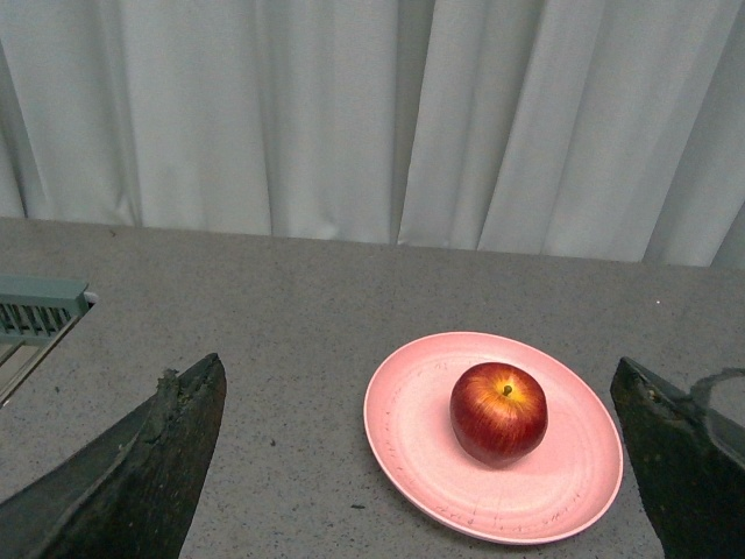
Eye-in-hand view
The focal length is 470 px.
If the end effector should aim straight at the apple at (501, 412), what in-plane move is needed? 0.092 meters right, 0.201 meters down
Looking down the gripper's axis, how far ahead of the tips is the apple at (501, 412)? 0.187 meters
